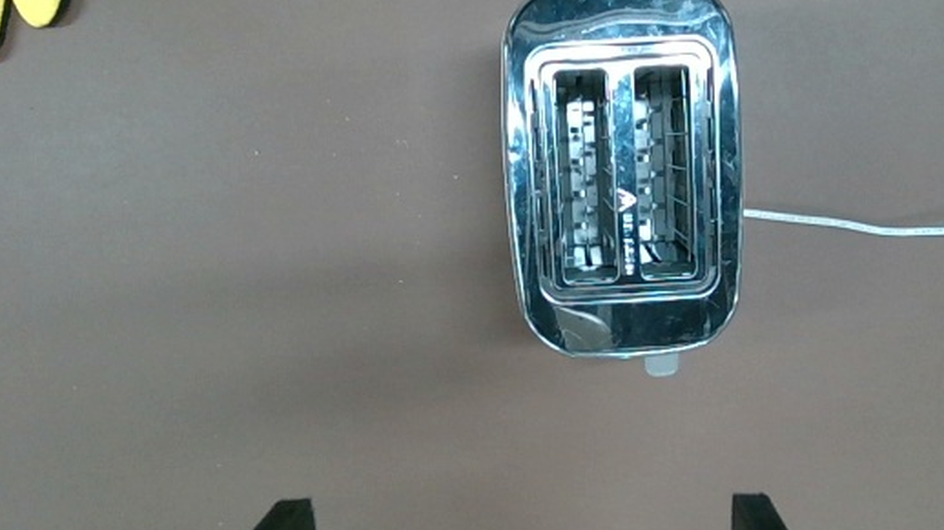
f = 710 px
Query: How far is the toaster located at (618, 168) laterally from where the fingertips are in inches? Answer in JSON. Use signs: + is right.
Result: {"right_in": 1.8}
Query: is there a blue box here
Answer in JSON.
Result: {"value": false}
